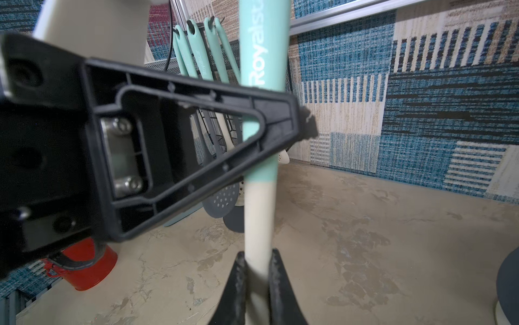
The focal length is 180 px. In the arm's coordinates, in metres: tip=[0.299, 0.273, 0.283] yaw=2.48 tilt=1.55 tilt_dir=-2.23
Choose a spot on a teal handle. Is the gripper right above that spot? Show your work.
Teal handle: pixel (220, 31)
Going straight down, the gripper lands at: (257, 265)
Error right in the picture: about -0.034 m
Error up in the picture: about 0.308 m
Picture right, in the arm's axes = (cos(yaw), sin(yaw)) = (cos(2.48), sin(2.48)) = (-0.789, 0.614)
Picture up, in the arm's axes = (-sin(yaw), cos(yaw)) = (-0.614, -0.789)
Move = error right * picture right + error up * picture up = -0.034 * (-0.789, 0.614) + 0.308 * (-0.614, -0.789) = (-0.162, -0.264) m
Goal = tip + move = (0.299, 0.273) + (-0.162, -0.264) = (0.137, 0.009) m
Distance to move = sqrt((-0.162)^2 + (-0.264)^2) = 0.310 m
Lined up (within 0.02 m)? 0.310 >= 0.02, so no
